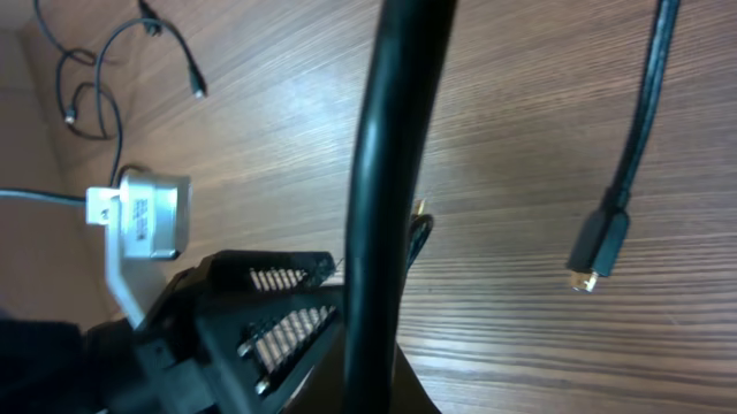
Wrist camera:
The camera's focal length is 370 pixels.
- Give me the range from the camera to the point at 285,106. A rough figure will do.
- Around 45 cm.
- Given the point at 377,114 and the point at 169,68, return the one farther from the camera.
- The point at 169,68 is further away.
- Compare the point at 222,314 with the point at 623,332: which one is closer to the camera?
- Pretty sure it's the point at 222,314.
- Could you estimate how far the point at 669,21 is from the camera? A rough figure will do.
- 27 cm from the camera.
- Measure the straight-line distance from the point at 222,314 to the point at 169,68. A rough figure will do.
- My estimate is 49 cm.
- please estimate depth for the point at 88,50
A rough figure will do.
- I'd estimate 62 cm.
